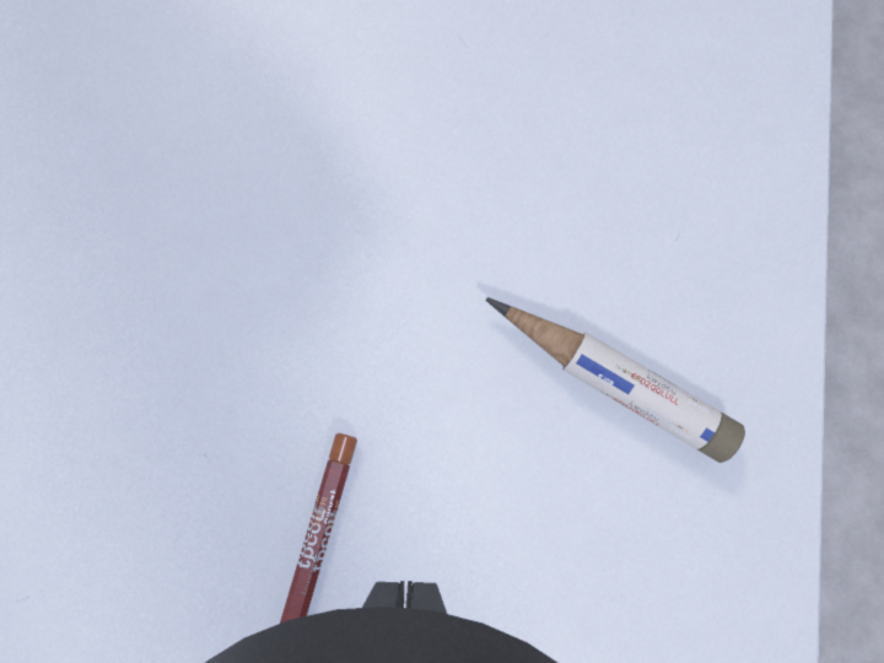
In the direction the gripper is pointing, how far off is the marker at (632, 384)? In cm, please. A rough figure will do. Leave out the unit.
11
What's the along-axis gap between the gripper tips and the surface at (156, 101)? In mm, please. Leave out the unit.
176
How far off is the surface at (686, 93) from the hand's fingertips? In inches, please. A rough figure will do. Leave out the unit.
10
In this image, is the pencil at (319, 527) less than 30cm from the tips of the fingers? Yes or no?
yes
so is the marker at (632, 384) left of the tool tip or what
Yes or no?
no
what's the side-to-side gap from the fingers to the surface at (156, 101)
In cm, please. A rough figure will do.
left 12
